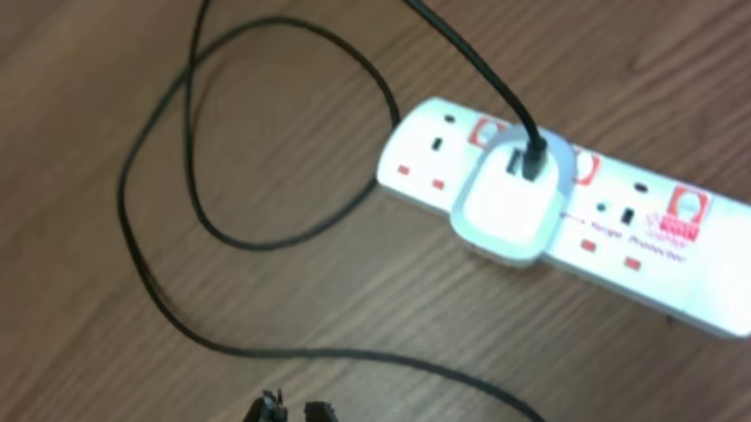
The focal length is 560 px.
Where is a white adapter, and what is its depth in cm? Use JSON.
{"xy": [506, 208], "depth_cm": 28.2}
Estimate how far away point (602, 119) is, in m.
0.333
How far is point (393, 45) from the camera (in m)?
0.390
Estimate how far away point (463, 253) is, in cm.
33.9
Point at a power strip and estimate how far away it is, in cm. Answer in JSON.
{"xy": [655, 235], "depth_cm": 28.4}
